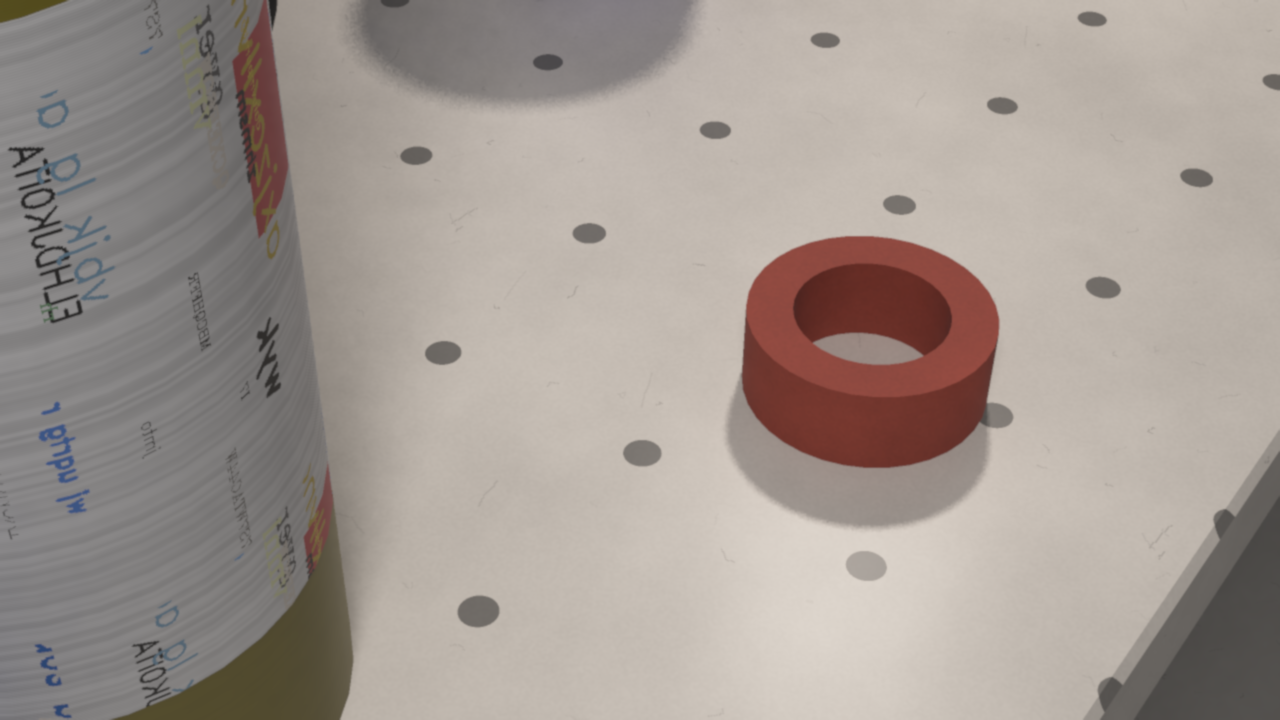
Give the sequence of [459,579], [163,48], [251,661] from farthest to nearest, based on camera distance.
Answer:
[459,579], [251,661], [163,48]

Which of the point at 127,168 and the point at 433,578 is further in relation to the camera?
the point at 433,578

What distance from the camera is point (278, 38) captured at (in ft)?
1.628

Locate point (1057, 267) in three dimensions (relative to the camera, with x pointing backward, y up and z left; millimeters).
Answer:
(-428, 21, -93)

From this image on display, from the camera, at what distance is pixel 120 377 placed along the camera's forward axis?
0.244 meters

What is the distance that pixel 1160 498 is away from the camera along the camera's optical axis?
37.3 centimetres

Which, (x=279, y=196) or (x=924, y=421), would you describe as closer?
(x=279, y=196)

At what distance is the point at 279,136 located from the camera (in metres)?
0.262

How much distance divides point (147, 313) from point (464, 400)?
15.4cm

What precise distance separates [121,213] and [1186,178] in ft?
0.972

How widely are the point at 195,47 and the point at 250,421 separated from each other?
60 millimetres

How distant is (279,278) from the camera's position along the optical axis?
0.875 ft

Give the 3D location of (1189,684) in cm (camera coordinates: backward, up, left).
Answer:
(-115.5, -19.6, -33.2)

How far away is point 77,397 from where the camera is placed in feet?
0.792

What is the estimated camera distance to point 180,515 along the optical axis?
0.866 ft

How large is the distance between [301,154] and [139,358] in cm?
21.9

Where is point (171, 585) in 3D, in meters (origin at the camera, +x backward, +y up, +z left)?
(-0.270, -0.032, 0.066)

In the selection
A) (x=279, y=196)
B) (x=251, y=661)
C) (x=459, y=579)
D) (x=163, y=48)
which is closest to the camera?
(x=163, y=48)

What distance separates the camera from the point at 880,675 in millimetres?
339

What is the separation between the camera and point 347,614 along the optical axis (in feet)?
1.088

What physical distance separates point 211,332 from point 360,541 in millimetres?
116

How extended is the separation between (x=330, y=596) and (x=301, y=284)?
0.197 ft

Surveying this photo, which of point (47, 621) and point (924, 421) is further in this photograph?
point (924, 421)
